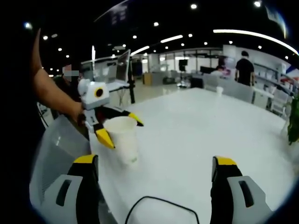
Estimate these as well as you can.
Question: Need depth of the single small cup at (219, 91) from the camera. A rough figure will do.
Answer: around 0.8 m

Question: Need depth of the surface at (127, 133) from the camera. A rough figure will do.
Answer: around 0.2 m

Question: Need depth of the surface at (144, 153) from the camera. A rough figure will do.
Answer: around 0.3 m

